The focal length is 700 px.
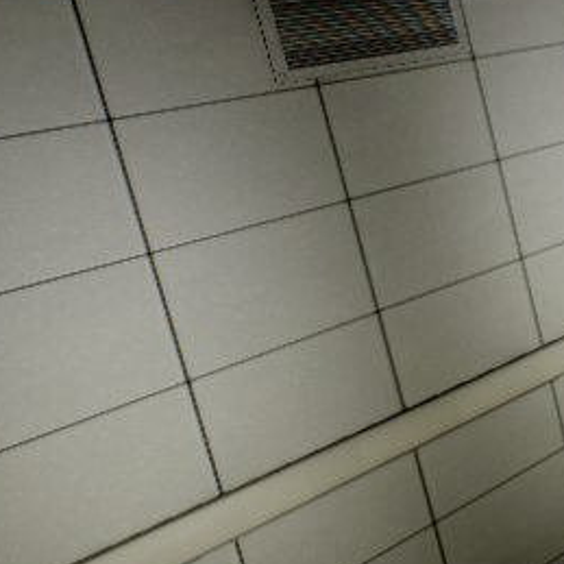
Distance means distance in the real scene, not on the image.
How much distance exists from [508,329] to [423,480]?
79cm

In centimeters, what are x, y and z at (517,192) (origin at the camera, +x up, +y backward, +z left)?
(44, -319, -114)

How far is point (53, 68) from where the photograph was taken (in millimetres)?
2536

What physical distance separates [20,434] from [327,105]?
5.34ft

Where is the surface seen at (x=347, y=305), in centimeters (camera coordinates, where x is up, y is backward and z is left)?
(-9, -290, -29)

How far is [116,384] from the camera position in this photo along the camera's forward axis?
8.59ft

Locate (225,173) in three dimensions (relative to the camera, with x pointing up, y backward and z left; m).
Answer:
(0.42, -2.73, 0.19)

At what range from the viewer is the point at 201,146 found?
2.70 meters

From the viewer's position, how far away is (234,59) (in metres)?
2.74

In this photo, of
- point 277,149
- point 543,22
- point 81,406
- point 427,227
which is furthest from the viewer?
point 543,22

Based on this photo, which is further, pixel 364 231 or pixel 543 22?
pixel 543 22

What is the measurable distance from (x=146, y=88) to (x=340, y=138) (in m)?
0.77

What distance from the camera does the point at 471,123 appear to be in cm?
310

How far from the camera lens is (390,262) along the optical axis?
9.74ft

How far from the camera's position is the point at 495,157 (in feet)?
10.3

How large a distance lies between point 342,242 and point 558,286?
1.20 m

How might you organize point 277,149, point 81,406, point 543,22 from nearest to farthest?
point 81,406 < point 277,149 < point 543,22

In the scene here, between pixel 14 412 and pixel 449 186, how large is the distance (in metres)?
1.90

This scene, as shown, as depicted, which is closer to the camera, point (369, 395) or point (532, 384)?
point (369, 395)

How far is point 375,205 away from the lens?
116 inches

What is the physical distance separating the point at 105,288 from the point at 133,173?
42 cm

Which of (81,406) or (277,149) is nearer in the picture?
(81,406)

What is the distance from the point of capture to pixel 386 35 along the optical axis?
2.92m
